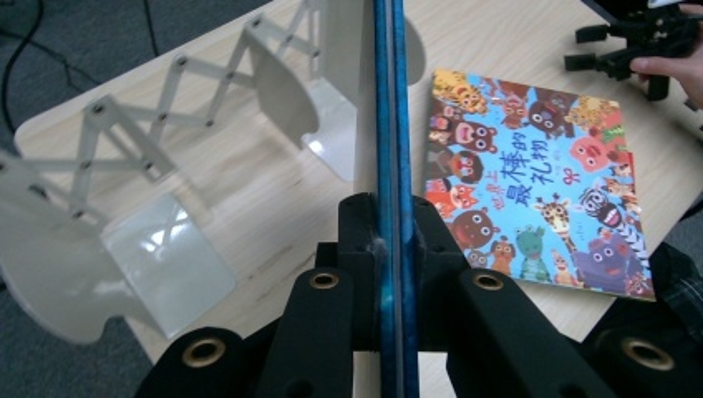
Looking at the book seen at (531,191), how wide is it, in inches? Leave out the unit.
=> 10.1
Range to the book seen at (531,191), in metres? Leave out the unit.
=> 0.420
